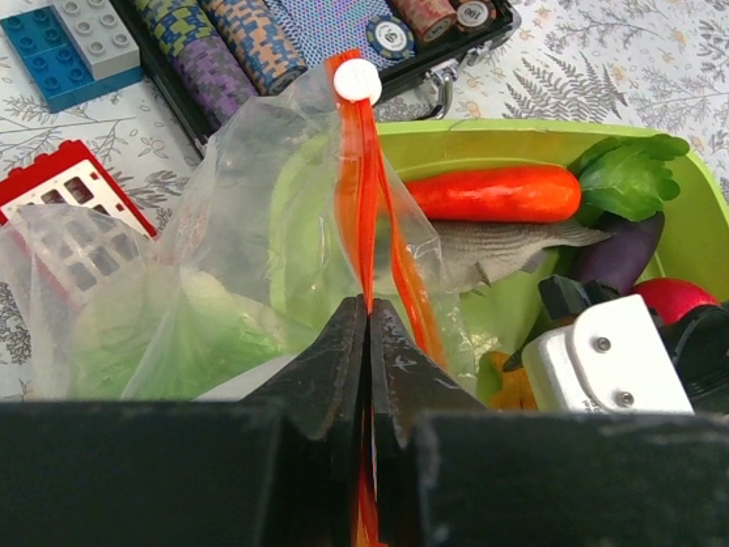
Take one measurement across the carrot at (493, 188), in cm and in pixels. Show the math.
Real size ≈ 3.8 cm
Edge pixels: (493, 169), (493, 220)
Size in pixels = 220 − 169 = 51 px
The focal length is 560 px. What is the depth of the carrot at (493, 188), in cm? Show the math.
Depth = focal length × real size ÷ size in pixels = 560 × 3.8 ÷ 51 = 41.7 cm
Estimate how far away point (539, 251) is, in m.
0.422
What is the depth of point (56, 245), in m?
0.305
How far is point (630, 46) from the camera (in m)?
0.579
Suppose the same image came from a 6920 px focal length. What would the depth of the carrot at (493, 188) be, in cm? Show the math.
Depth = focal length × real size ÷ size in pixels = 6920 × 3.8 ÷ 51 = 515.6 cm
